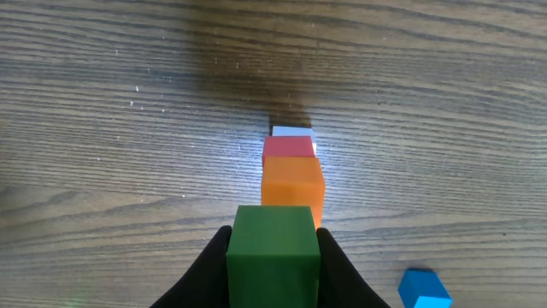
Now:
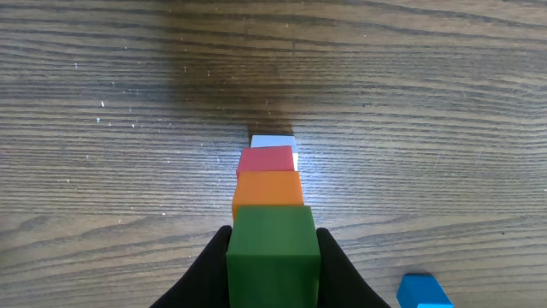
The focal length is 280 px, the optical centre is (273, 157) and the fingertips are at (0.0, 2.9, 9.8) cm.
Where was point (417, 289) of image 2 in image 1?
[418, 283]
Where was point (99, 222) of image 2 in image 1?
[123, 200]
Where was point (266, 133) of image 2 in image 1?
[286, 124]
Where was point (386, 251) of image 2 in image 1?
[391, 244]
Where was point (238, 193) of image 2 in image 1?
[262, 178]
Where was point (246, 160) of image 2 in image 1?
[270, 146]
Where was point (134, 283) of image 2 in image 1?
[150, 261]
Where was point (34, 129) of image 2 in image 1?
[73, 109]
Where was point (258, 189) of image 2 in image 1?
[281, 176]
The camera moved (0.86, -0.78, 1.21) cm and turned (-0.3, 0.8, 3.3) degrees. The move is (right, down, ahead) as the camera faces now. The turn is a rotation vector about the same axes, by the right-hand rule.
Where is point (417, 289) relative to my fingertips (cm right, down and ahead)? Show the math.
In image 1: (418, 283)
Lens distortion: small
Corrected for the turn = (418, 283) rotated by (0.3, -0.8, -3.3) degrees = (420, 272)
Shift in y = 272 − 289 = -17 px
Pixels from centre = 272 − 157 = 115 px
Depth = (focal length × move down − pixels from centre × move ahead) ÷ shift = (280 × (-0.78) − 115 × 1.21) ÷ (-17) = (-218.4 − 139.15) ÷ (-17) = -357.55 ÷ (-17) = 21.0 cm
Right of the camera = (x − centre x) × depth ÷ focal length = (417 − 273) × 21.0 ÷ 280 = 10.8 cm
Down from the camera = (y − centre y) × depth ÷ focal length = (289 − 157) × 21.0 ÷ 280 = 9.9 cm
From the fingertips = (right, down, depth) − fingertips = (10.8, 9.9, 21.0) − (0.0, 2.9, 9.8) = (10.8, 7.0, 11.2) cm
Between the fingers? no
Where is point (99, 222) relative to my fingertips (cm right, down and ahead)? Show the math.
In image 1: (123, 200)
Lens distortion: small
Corrected for the turn = (123, 200) rotated by (0.3, -0.8, -3.3) degrees = (121, 208)
Shift in x = 121 − 99 = 22 px
Pixels from centre = 121 − 273 = -152 px
Depth = (focal length × move right − pixels from centre × move ahead) ÷ shift = (280 × 0.86 − (-152) × 1.21) ÷ 22 = (240.8 − (-183.92)) ÷ 22 = 424.72 ÷ 22 = 19.3 cm
Right of the camera = (x − centre x) × depth ÷ focal length = (99 − 273) × 19.3 ÷ 280 = -12.0 cm
Down from the camera = (y − centre y) × depth ÷ focal length = (222 − 157) × 19.3 ÷ 280 = 4.5 cm
From the fingertips = (right, down, depth) − fingertips = (-12.0, 4.5, 19.3) − (0.0, 2.9, 9.8) = (-12.0, 1.6, 9.5) cm
Between the fingers? no
